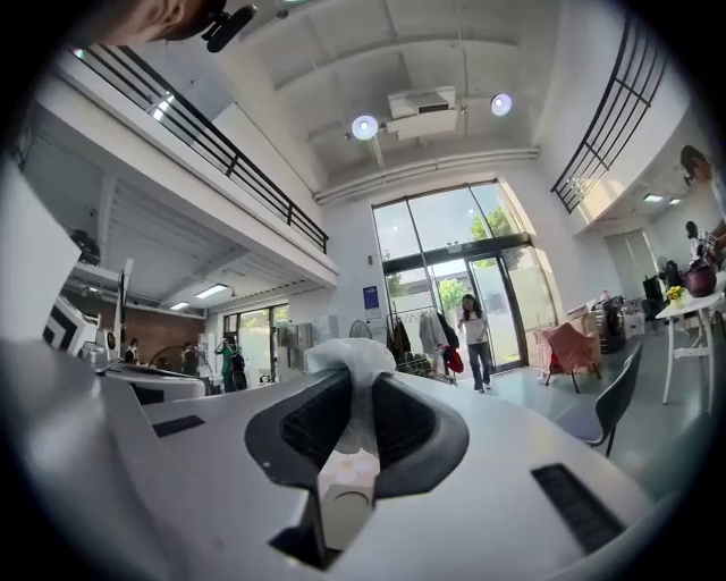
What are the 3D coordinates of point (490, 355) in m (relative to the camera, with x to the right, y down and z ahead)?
(2.463, 1.321, 2.741)

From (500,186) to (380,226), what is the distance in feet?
10.882

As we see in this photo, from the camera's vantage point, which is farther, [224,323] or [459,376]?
[224,323]

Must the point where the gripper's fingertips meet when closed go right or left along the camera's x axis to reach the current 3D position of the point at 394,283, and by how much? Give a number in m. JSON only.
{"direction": "right", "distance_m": 0.674}

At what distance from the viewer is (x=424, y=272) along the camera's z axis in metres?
3.487

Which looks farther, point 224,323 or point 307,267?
point 224,323

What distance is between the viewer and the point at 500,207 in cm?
325.6

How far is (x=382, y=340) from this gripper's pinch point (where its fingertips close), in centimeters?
324.0

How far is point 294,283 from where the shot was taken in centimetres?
406.4

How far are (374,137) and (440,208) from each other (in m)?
2.204

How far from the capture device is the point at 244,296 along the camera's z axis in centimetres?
452.9

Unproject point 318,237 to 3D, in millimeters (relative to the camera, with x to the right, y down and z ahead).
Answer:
(-1050, -1165, 3867)

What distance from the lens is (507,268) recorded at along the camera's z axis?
2943 millimetres

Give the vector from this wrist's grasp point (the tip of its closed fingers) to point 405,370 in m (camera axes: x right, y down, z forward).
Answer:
(0.580, 1.068, 2.039)

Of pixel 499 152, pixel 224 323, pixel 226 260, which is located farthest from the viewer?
pixel 224 323

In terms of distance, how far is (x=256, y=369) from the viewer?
13.529ft

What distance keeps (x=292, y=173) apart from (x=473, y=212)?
428.8 centimetres

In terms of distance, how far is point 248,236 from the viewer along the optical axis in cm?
170.8

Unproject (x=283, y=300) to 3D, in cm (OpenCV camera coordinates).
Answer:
(-212.9, 34.0, 432.0)

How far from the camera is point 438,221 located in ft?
12.030

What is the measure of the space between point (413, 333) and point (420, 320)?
1.314 ft

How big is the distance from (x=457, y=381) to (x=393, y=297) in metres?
2.117

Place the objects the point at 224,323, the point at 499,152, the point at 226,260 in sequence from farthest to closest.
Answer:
the point at 224,323, the point at 499,152, the point at 226,260

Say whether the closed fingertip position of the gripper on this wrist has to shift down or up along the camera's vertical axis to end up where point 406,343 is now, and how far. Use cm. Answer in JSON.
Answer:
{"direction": "down", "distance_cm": 88.0}

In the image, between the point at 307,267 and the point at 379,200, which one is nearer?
the point at 307,267

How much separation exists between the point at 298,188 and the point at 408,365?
4169 millimetres

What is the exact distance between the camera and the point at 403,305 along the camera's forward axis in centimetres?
345.7
